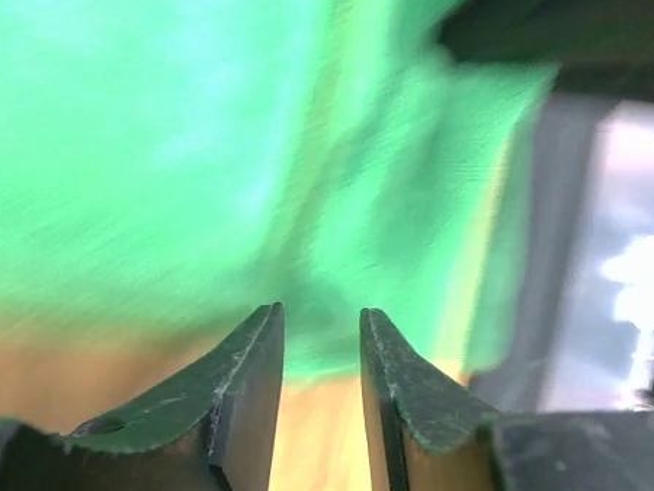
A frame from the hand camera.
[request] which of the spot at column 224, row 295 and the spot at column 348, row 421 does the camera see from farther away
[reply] spot at column 348, row 421
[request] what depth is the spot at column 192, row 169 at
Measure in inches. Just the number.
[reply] 5.5
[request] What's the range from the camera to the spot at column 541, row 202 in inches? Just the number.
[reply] 12.4
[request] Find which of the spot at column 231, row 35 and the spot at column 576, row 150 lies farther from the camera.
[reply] spot at column 576, row 150
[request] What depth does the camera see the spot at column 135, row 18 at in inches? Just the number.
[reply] 4.8
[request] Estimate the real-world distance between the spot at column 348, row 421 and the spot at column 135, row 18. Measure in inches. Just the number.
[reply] 6.1
